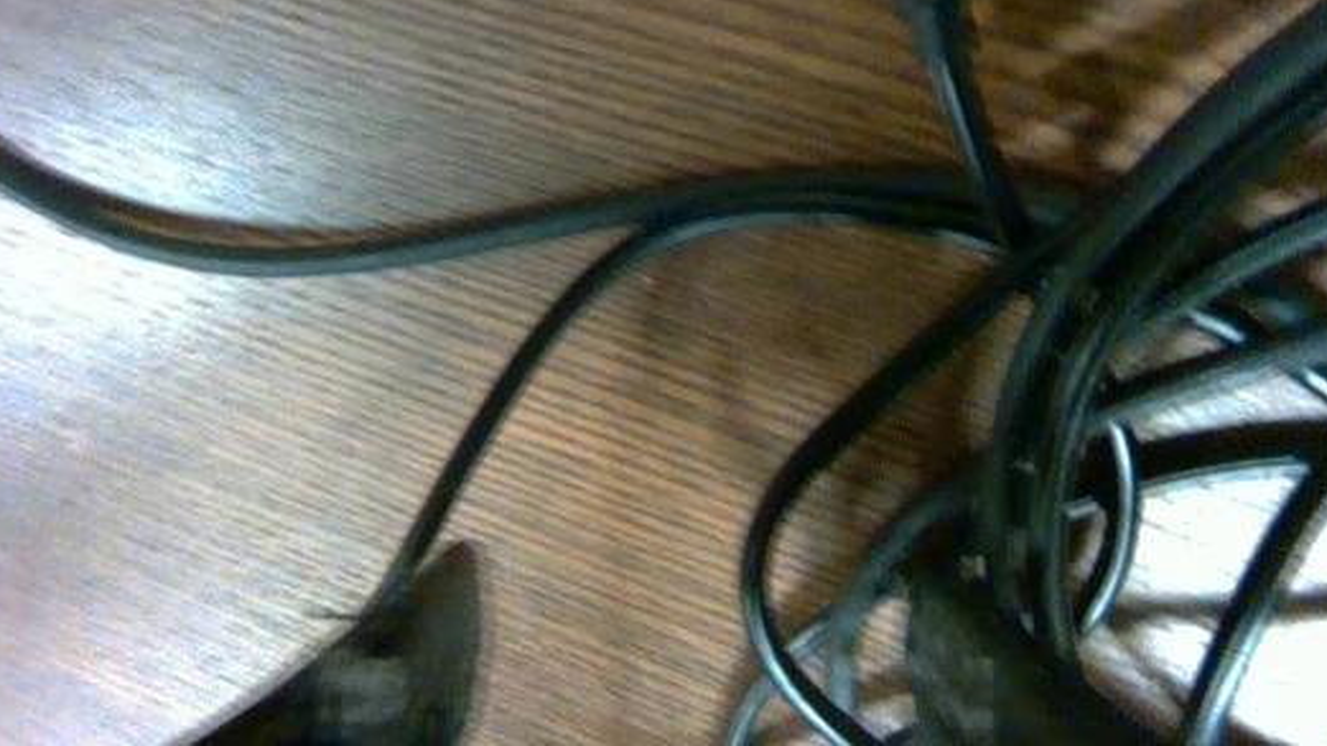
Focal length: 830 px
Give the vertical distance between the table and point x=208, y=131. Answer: About 0.0 cm.
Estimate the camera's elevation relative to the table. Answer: About 9.1 cm.
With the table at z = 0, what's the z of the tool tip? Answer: About 1.6 cm.
